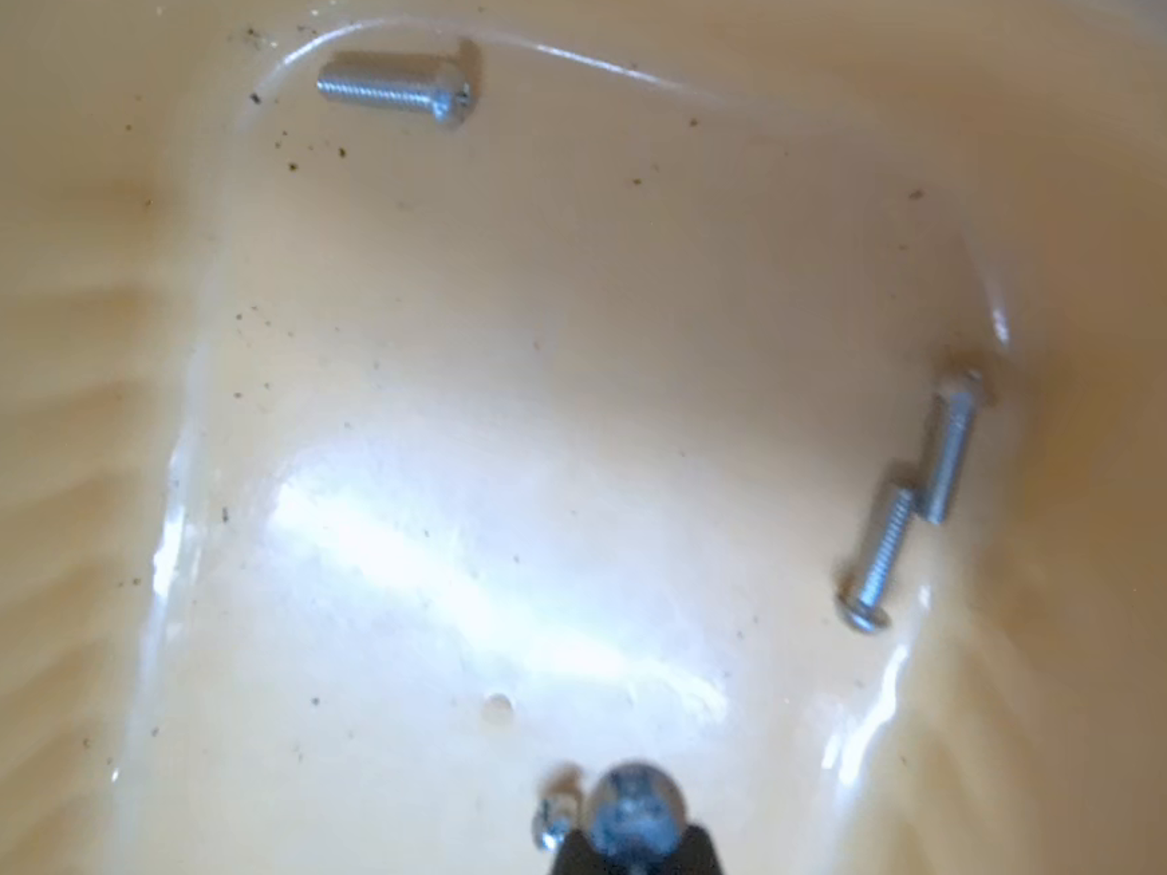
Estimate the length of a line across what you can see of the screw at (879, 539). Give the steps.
Actual size ≈ 2.5 cm
Edge pixels: (857, 630), (895, 479)
Size in the image = √((895 − 857)² + (630 − 479)²) = 156 px
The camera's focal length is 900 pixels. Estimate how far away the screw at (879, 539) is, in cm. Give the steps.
Depth = focal length × actual size / size in the image = 900 × 2.5 / 156 = 14.4 cm
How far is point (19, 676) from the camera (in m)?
0.152
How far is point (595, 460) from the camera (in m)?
0.153
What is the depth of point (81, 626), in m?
0.160
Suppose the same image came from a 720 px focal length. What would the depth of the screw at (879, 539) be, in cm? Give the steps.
Depth = focal length × actual size / size in the image = 720 × 2.5 / 156 = 11.5 cm
